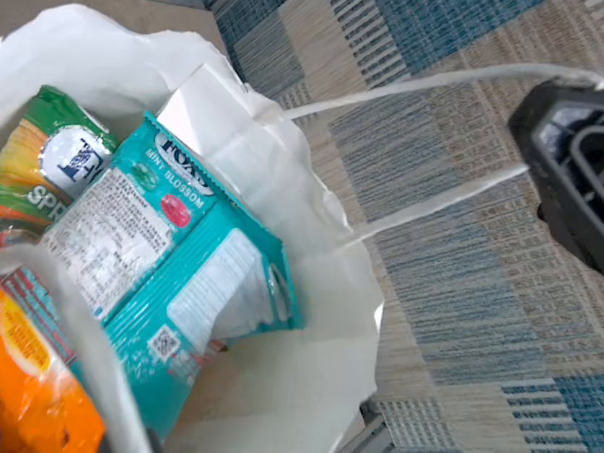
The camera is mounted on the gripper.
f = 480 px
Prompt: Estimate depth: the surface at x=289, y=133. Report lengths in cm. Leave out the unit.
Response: 30.7

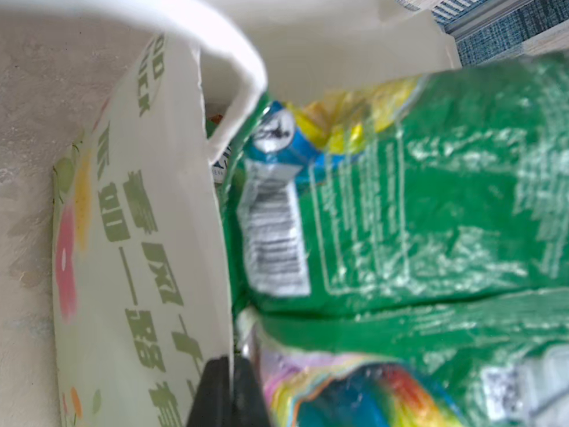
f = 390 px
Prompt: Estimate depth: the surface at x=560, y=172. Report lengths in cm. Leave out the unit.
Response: 10.6

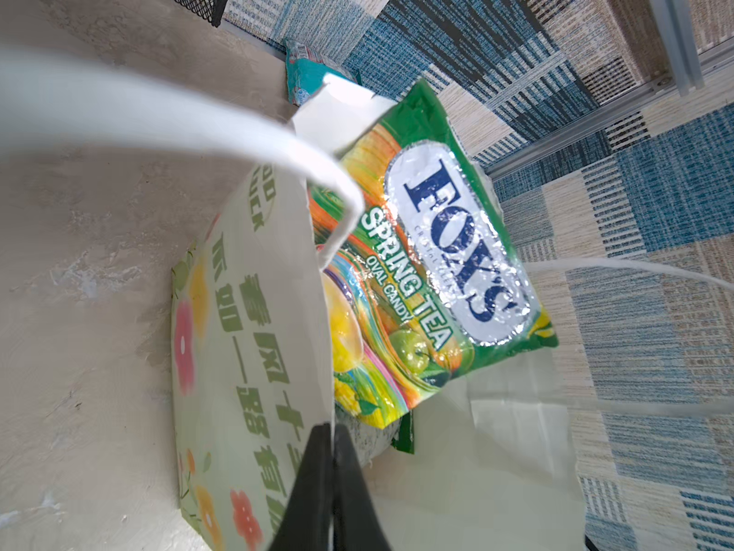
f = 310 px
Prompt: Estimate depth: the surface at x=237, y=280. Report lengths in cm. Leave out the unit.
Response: 15.1

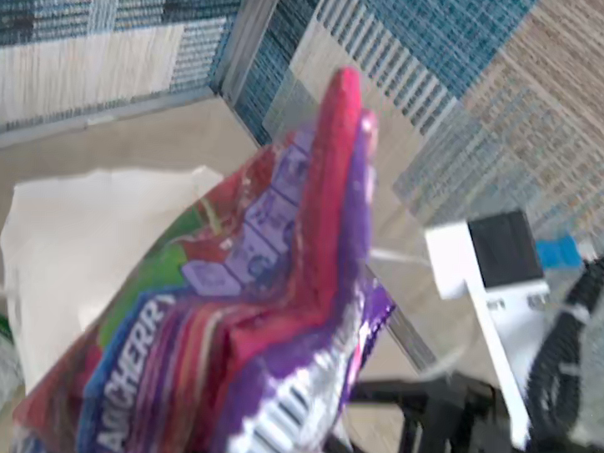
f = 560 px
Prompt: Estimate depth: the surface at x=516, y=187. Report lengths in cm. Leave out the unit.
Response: 61.8

